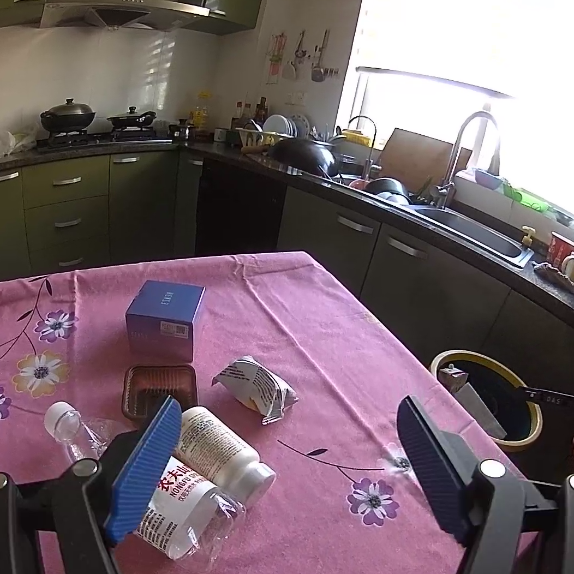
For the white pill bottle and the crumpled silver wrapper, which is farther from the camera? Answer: The crumpled silver wrapper is further.
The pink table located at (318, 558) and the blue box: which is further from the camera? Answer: It would be the blue box.
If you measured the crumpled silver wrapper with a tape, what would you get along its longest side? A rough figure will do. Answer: About 0.07 metres.
